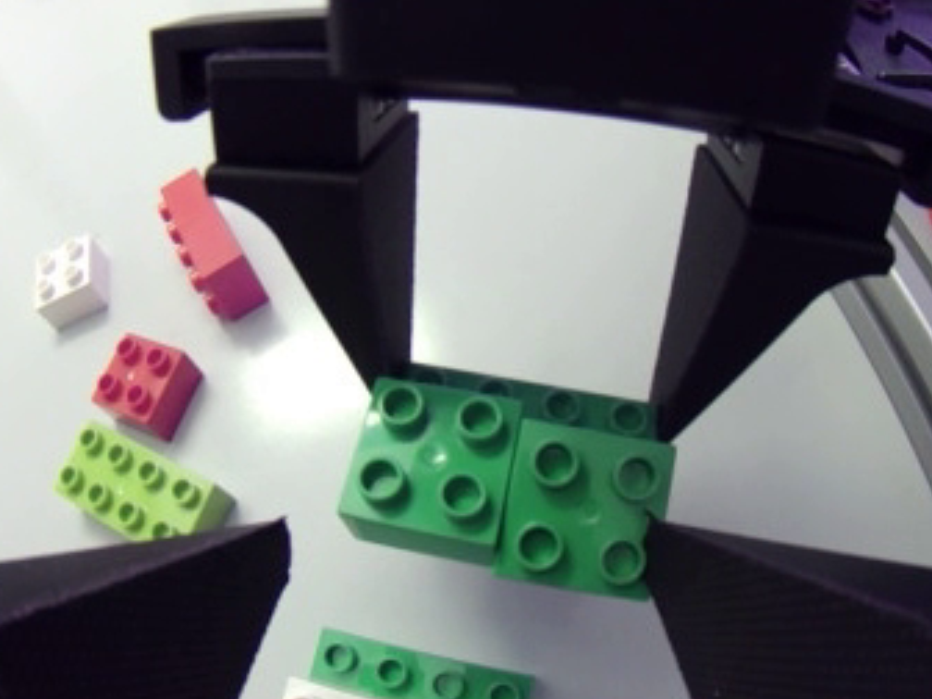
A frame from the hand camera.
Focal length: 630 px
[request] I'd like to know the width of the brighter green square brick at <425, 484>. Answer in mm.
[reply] 30
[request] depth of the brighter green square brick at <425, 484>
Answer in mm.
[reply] 120
